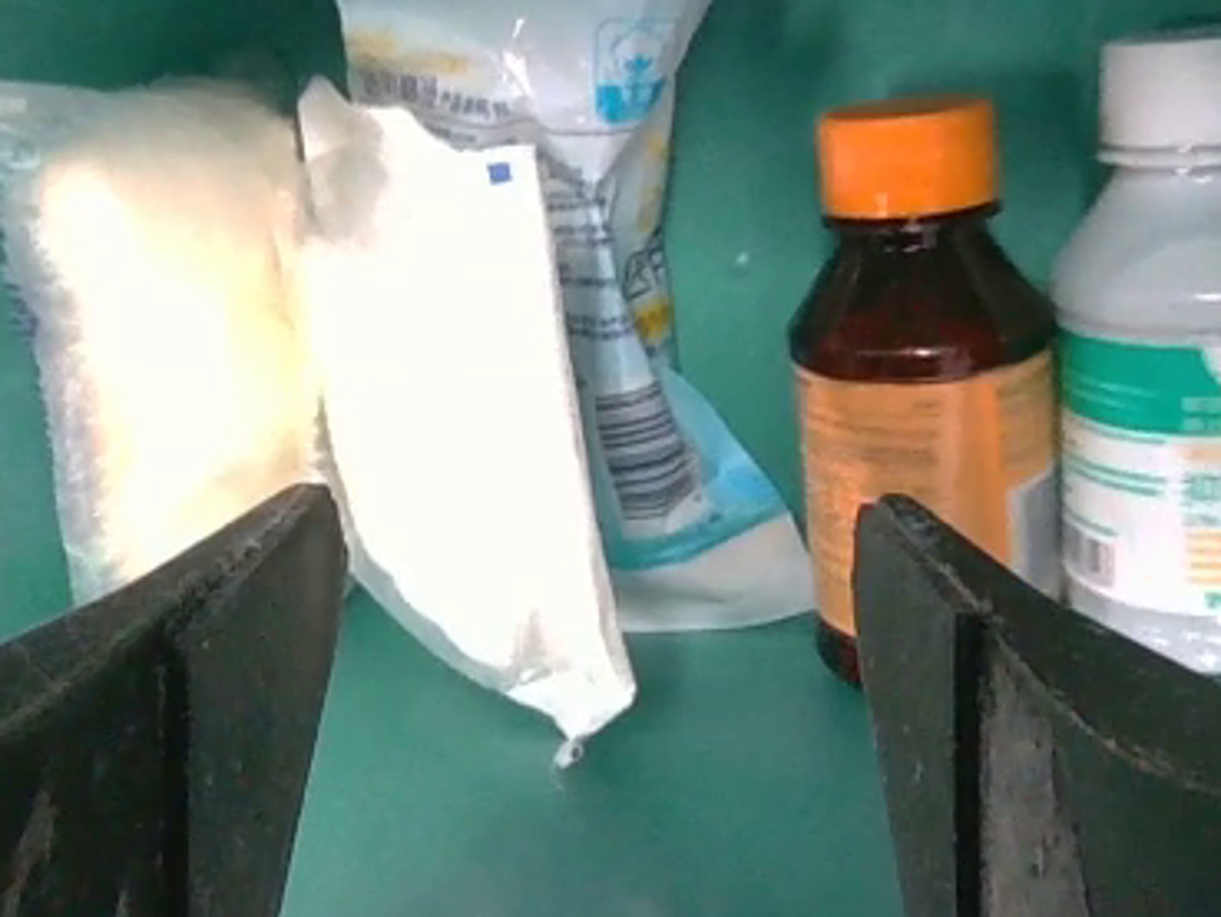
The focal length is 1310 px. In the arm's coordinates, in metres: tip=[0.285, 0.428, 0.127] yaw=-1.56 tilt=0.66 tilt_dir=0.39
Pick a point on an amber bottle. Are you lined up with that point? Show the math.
Amber bottle: at (921, 332)
Going straight down, the gripper lands at: (789, 290)
Gap right in the image ≈ 0.028 m
Gap up in the image ≈ 0.005 m (measured parallel to the ground, though from here the point appears below the landing spot)
Image right, in the arm's axes = (cos(yaw), sin(yaw)) = (cos(-1.56), sin(-1.56)) = (0.011, -1.000)
Image up, in the arm's axes = (-sin(yaw), cos(yaw)) = (1.000, 0.011)
Move = gap right * image right + gap up * image up = 0.028 * (0.011, -1.000) + 0.005 * (1.000, 0.011) = (0.005, -0.028) m
Target = tip + move = (0.285, 0.428) + (0.005, -0.028) = (0.290, 0.400) m
Length of the move = sqrt(0.005^2 + (-0.028)^2) = 0.028 m
Lined up (within 0.02 m)? 0.028 >= 0.02, so no
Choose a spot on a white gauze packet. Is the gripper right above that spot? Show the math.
White gauze packet: at (435, 312)
Going straight down, the gripper lands at: (789, 290)
Gap right in the image ≈ -0.045 m
Gap up in the image ≈ 0.008 m
Image right, in the arm's axes = (cos(yaw), sin(yaw)) = (cos(-1.56), sin(-1.56)) = (0.011, -1.000)
Image up, in the arm's axes = (-sin(yaw), cos(yaw)) = (1.000, 0.011)
Move = gap right * image right + gap up * image up = -0.045 * (0.011, -1.000) + 0.008 * (1.000, 0.011) = (0.008, 0.045) m
Target = tip + move = (0.285, 0.428) + (0.008, 0.045) = (0.293, 0.473) m
Length of the move = sqrt(0.008^2 + 0.045^2) = 0.046 m
Lined up (within 0.02 m)? 0.046 >= 0.02, so no
